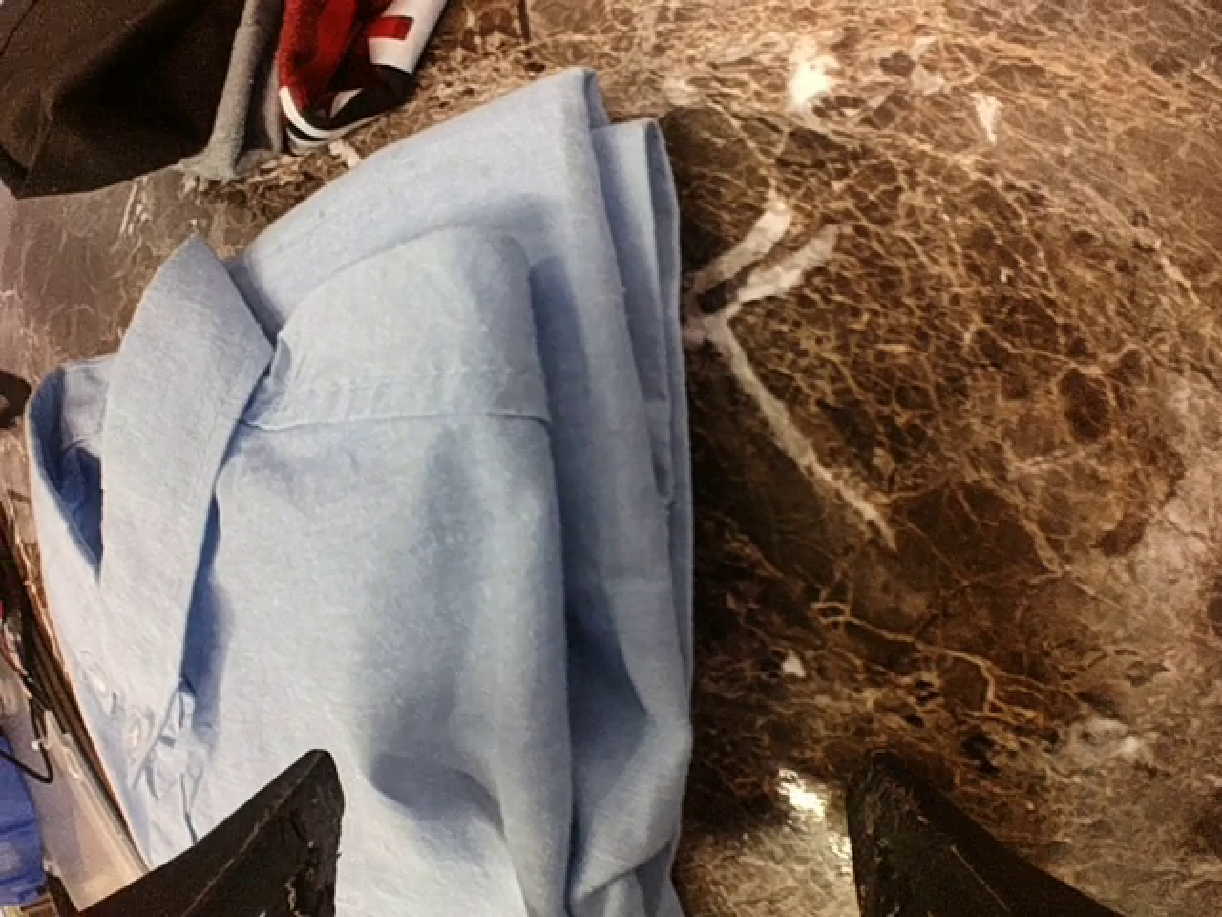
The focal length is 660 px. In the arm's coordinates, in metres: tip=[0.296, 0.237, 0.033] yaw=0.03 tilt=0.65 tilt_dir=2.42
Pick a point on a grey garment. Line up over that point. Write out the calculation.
Grey garment: at (249, 132)
Going straight down, the gripper lands at: (596, 791)
Gap right in the picture ≈ -0.096 m
Gap up in the picture ≈ 0.134 m
Picture right, in the arm's axes = (cos(yaw), sin(yaw)) = (cos(0.03), sin(0.03)) = (1.000, 0.030)
Picture up, in the arm's axes = (-sin(yaw), cos(yaw)) = (-0.030, 1.000)
Move = gap right × picture right + gap up × picture up = -0.096 × (1.000, 0.030) + 0.134 × (-0.030, 1.000) = (-0.100, 0.131) m
Target = tip + move = (0.296, 0.237) + (-0.100, 0.131) = (0.196, 0.368) m
Length of the move = √((-0.100)² + 0.131²) = 0.165 m
Lined up before moving (within 0.02 m)? 0.165 ≥ 0.02, so no
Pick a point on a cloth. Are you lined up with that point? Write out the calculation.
Cloth: at (363, 501)
Going straight down, the gripper lands at: (596, 791)
Gap right in the picture ≈ -0.031 m
Gap up in the picture ≈ 0.046 m
Picture right, in the arm's axes = (cos(yaw), sin(yaw)) = (cos(0.03), sin(0.03)) = (1.000, 0.030)
Picture up, in the arm's axes = (-sin(yaw), cos(yaw)) = (-0.030, 1.000)
Move = gap right × picture right + gap up × picture up = -0.031 × (1.000, 0.030) + 0.046 × (-0.030, 1.000) = (-0.032, 0.045) m
Target = tip + move = (0.296, 0.237) + (-0.032, 0.045) = (0.264, 0.282) m
Length of the move = √((-0.032)² + 0.045²) = 0.055 m
Lined up (within 0.02 m)? 0.055 ≥ 0.02, so no
